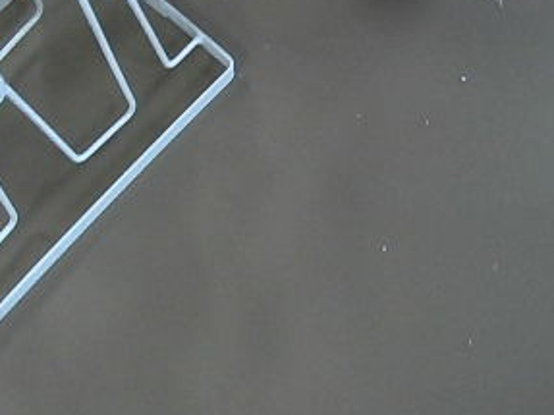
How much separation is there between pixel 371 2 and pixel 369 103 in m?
0.070

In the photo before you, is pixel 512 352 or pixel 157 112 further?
pixel 157 112

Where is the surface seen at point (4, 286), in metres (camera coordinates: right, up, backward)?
(-0.150, -0.044, -0.498)

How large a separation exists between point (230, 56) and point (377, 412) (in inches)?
9.01

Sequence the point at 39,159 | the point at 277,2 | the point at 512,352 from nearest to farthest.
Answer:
the point at 512,352 → the point at 39,159 → the point at 277,2

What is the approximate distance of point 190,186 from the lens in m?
0.519

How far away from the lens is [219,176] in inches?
20.53

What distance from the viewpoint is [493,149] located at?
52.7cm

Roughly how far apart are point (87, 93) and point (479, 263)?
0.823ft

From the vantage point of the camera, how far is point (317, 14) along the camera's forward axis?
0.559m

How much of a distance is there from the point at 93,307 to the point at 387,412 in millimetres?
168

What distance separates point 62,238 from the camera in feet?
1.667

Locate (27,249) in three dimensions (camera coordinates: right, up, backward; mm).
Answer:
(-139, -24, -506)

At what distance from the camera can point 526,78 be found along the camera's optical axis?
1.783 feet

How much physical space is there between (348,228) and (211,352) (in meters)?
0.103

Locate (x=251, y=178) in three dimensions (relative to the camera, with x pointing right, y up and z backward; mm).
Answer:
(-15, 17, -521)

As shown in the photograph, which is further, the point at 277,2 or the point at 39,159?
the point at 277,2

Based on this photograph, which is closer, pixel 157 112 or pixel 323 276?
pixel 323 276

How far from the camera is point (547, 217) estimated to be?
51.1cm

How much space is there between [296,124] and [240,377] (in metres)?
0.153

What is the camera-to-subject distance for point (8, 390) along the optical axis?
1.570 feet

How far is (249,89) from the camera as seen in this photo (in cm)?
54.1

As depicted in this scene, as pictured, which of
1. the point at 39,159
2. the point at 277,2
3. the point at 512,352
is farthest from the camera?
the point at 277,2
